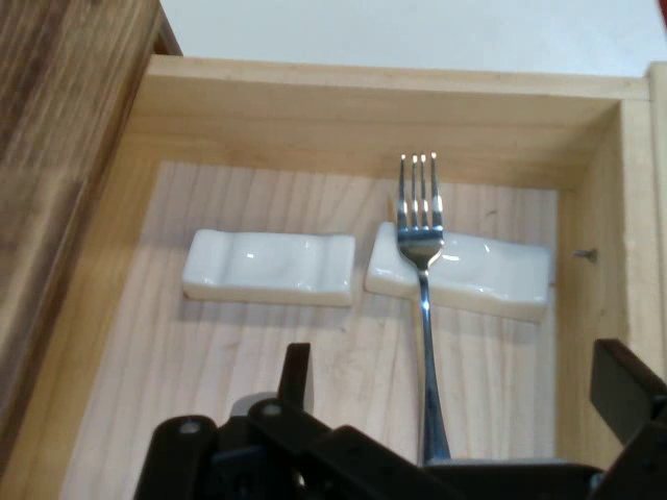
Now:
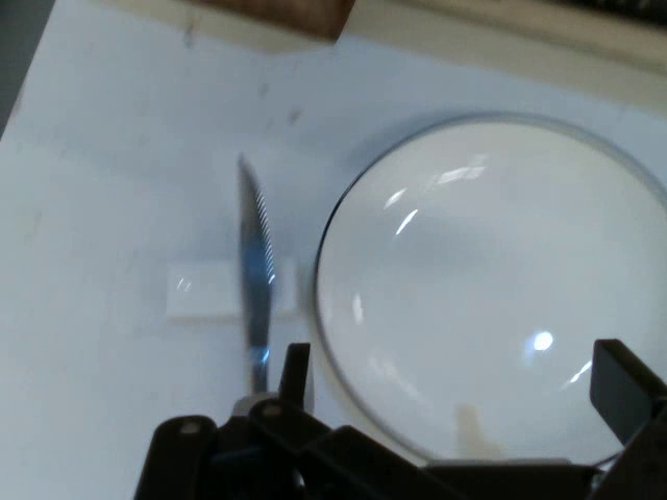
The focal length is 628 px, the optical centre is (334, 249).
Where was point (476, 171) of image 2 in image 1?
out of view
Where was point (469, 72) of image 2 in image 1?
out of view
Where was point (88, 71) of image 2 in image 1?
out of view
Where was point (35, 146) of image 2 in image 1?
out of view
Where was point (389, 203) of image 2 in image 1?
out of view
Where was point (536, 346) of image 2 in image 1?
out of view
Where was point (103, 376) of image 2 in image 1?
out of view
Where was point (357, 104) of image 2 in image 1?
out of view
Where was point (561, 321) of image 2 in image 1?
out of view
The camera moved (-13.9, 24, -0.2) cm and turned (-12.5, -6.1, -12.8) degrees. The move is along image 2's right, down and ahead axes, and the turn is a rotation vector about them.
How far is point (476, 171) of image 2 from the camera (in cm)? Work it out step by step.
Match in image 1: out of view, so can't triangulate
Depth by eye ≈ 34.1 cm
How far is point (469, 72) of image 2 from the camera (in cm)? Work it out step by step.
Match in image 1: out of view, so can't triangulate
Depth by eye ≈ 37.9 cm
